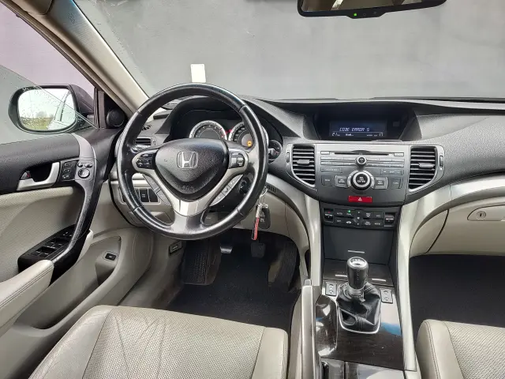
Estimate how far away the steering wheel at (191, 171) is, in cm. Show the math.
Edges: (191, 83), (191, 240)
Real size: about 38.5 cm
Size in pixels = 240 - 83 = 157 px
Focal length: about 340 px
Distance from the camera = focal length * real size / size in pixels = 340 * 38.5 / 157 = 83.4 cm
